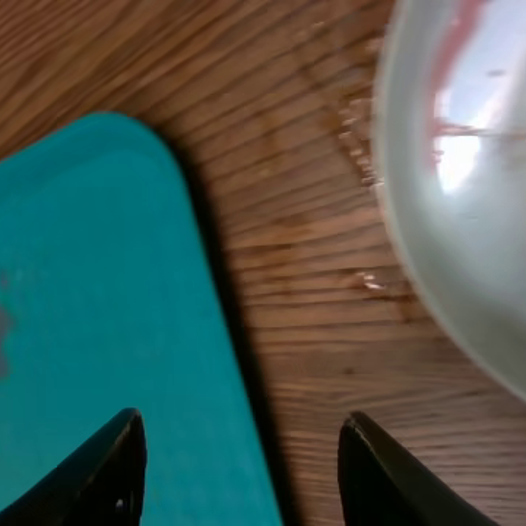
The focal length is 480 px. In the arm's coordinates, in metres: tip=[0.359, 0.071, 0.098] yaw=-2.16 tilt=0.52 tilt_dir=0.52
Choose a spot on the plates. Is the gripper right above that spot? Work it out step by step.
Plates: at (507, 234)
Going straight down, the gripper lands at: (364, 300)
Error right in the picture: about 0.047 m
Error up in the picture: about 0.031 m
Picture right, in the arm's axes = (cos(yaw), sin(yaw)) = (cos(-2.16), sin(-2.16)) = (-0.556, -0.831)
Picture up, in the arm's axes = (-sin(yaw), cos(yaw)) = (0.831, -0.556)
Move = error right * picture right + error up * picture up = 0.047 * (-0.556, -0.831) + 0.031 * (0.831, -0.556) = (0.000, -0.056) m
Goal = tip + move = (0.359, 0.071) + (0.000, -0.056) = (0.359, 0.015) m
Length of the move = sqrt(0.000^2 + (-0.056)^2) = 0.056 m
Lined up (within 0.02 m)? 0.056 >= 0.02, so no
